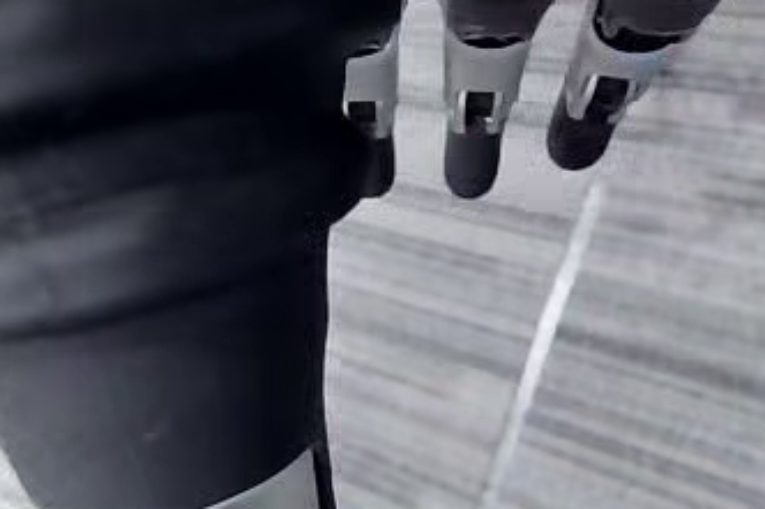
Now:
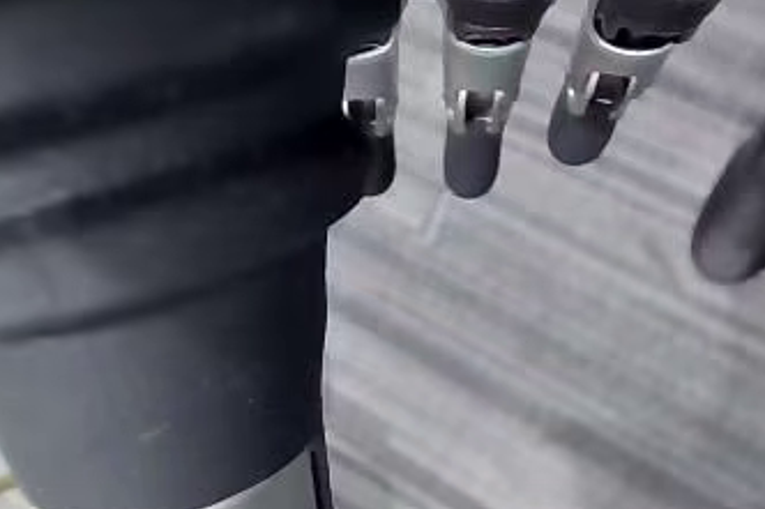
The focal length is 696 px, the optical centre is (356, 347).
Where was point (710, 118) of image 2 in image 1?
[753, 422]
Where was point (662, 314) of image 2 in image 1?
out of view
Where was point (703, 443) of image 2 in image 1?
out of view
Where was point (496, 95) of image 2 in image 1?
on the gripper
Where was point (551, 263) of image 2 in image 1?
out of view
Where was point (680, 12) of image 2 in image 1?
on the gripper
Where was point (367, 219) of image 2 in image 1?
out of view
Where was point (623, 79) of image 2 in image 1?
on the gripper
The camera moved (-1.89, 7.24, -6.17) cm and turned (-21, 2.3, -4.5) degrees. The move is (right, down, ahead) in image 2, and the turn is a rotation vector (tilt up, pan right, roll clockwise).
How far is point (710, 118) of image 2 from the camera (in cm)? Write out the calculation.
Match in image 1: (753, 422)
Lens distortion: small
Corrected for the turn = (753, 422) rotated by (21, -2.3, 4.5) degrees = (727, 194)
Disparity in y = 194 - 118 = 76 px
Pixels from centre = 194 - 347 = -153 px
Depth = (focal length * move down - pixels from centre * move ahead) / disparity = (696 * 7.24 - (-153) * (-6.17)) / 76 = (5039.04 - 944.01) / 76 = 4095.03 / 76 = 53.9 cm
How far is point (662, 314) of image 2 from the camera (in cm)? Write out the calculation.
Match in image 1: out of view, so can't triangulate
Estimated depth ≈ 58.7 cm
